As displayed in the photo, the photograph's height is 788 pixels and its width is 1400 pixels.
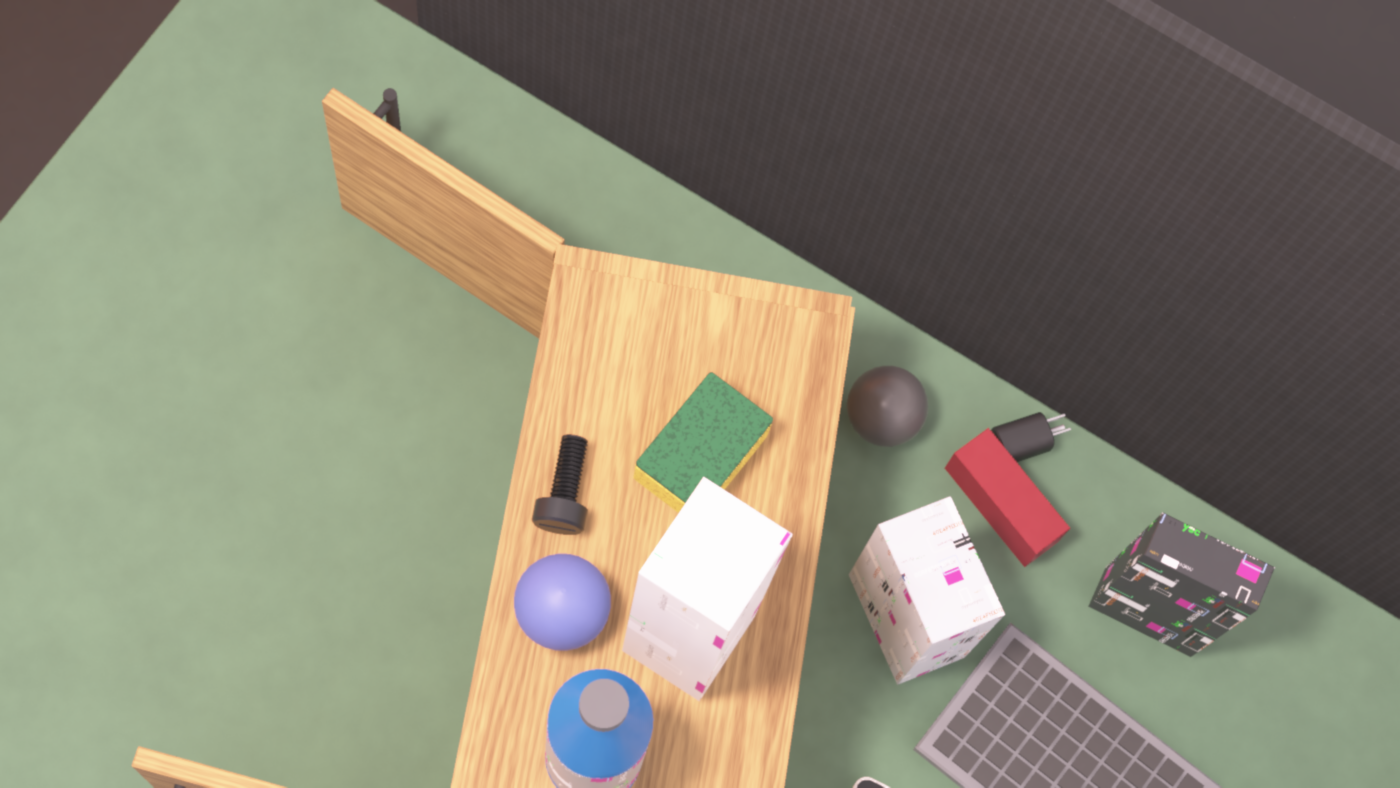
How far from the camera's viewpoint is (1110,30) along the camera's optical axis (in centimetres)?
178.7

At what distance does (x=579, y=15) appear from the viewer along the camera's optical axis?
2.31 meters

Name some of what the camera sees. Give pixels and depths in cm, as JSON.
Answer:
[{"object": "block", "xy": [1006, 497], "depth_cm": 177.5}, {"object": "plug", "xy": [1028, 435], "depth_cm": 180.9}]

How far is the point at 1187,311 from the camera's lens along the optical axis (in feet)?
6.93

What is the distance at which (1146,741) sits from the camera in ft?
5.75

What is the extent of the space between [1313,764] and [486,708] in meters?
0.69

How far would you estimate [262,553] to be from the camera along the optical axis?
1759 mm

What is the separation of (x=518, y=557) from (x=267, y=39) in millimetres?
593

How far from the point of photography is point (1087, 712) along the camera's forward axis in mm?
1753

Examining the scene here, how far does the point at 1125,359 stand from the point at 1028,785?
26.13 inches

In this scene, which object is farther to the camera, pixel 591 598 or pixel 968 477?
pixel 968 477

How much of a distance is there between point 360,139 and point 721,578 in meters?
0.54

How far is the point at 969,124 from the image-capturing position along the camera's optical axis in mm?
2043

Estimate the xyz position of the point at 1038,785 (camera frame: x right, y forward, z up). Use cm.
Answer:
(26.5, 173.2, -30.7)

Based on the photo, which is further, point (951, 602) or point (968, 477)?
point (968, 477)

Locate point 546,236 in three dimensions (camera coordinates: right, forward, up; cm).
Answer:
(-11.4, 164.1, 11.7)

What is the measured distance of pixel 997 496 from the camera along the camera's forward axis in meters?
1.77

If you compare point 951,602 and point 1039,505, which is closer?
point 951,602
